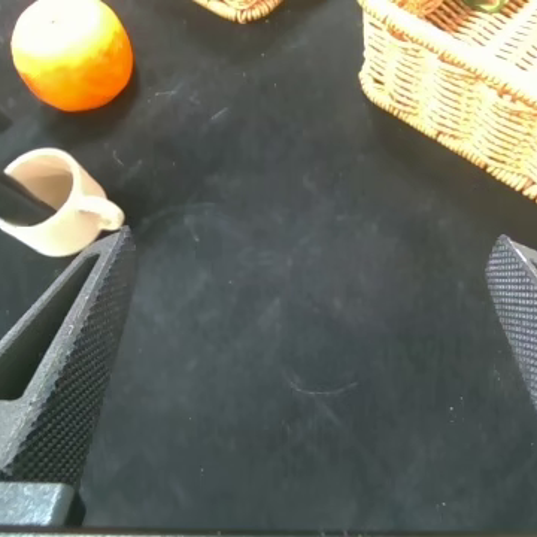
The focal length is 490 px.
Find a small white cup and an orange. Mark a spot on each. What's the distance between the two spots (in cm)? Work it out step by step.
Small white cup: at (45, 170), depth ≈ 28.0 cm
Orange: at (72, 51), depth ≈ 29.3 cm
Gap across the image ≈ 7.6 cm
Depth gap = 29.3 − 28.0 = 1.3 cm
Straight-line distance = √(gap across the image² + depth gap²) = √(7.6² + 1.3²) = 7.7 cm
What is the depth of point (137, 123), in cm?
32.2
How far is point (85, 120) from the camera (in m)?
0.332
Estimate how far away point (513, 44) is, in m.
0.285
